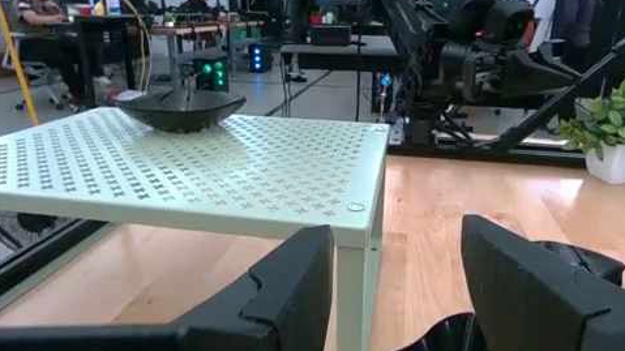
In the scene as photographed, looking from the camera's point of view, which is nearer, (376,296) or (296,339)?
(296,339)

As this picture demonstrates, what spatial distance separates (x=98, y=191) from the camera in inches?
10.36

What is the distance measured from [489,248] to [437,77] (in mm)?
634

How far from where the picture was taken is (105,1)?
3546mm

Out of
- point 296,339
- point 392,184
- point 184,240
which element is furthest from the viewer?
point 392,184

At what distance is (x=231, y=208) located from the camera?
239 millimetres

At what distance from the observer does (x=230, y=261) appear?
1.458ft

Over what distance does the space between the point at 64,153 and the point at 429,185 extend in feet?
1.516

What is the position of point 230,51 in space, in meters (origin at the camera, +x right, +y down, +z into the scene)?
(-0.852, -1.305, 4.485)

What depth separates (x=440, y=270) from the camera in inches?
16.45

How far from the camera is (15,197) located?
0.263 metres

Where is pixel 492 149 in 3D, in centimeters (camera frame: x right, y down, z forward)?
(32.2, -4.6, 72.5)

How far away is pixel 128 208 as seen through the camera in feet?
0.807

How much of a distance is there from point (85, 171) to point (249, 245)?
8.24 inches

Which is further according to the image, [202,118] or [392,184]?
[392,184]

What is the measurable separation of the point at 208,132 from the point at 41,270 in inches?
8.59

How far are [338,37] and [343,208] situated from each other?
1.008 m

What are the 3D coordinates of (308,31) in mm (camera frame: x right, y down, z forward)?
(-9, -412, 1201)

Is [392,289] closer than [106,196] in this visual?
No

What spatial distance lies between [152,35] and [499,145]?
3.595 metres

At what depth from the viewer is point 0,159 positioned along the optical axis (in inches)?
12.67

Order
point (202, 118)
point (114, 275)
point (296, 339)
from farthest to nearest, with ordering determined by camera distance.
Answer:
1. point (114, 275)
2. point (202, 118)
3. point (296, 339)

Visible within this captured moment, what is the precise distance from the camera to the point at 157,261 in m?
0.446
